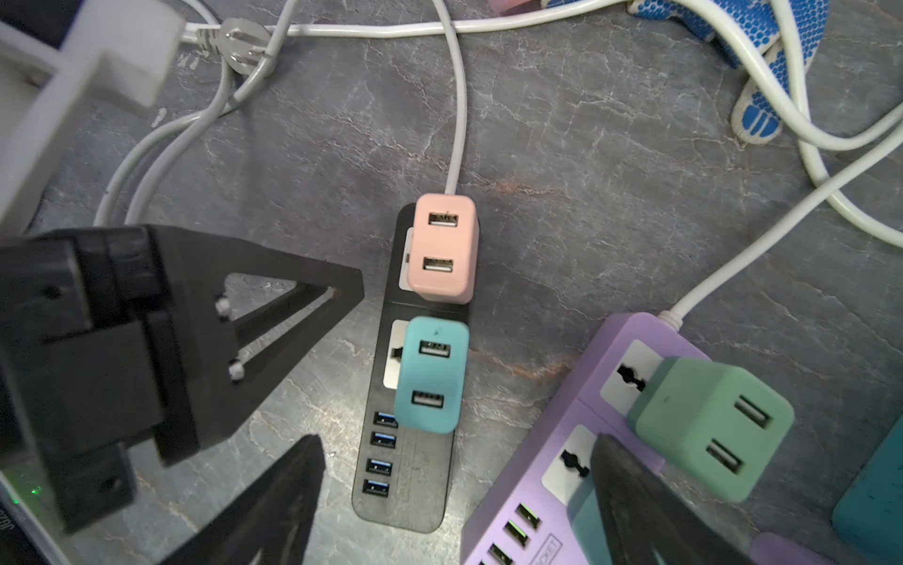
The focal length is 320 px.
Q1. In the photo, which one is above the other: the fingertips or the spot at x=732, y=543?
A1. the fingertips

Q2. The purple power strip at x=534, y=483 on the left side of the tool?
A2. no

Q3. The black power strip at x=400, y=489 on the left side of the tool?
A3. yes

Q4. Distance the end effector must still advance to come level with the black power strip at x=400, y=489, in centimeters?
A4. around 3.7 centimeters

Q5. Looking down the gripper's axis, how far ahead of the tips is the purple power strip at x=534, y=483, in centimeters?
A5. around 3.4 centimeters

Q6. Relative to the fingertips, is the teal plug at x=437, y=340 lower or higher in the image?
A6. higher

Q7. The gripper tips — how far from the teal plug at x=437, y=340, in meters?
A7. around 0.042 meters

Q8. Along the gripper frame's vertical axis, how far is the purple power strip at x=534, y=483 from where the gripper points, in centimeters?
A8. 7.1 centimeters down

